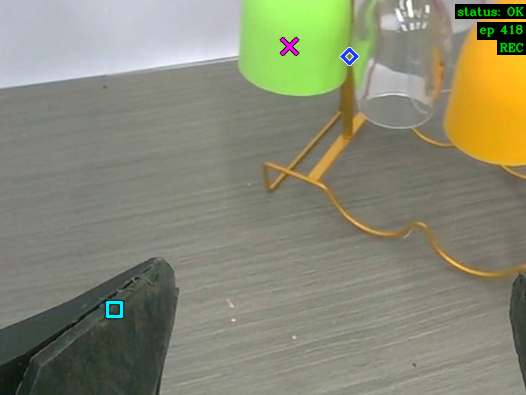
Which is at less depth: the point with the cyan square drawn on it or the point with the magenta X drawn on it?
the point with the cyan square drawn on it

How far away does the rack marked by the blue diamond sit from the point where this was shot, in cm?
41.9 cm

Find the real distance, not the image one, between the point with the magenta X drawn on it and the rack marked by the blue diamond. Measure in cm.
5.5 cm

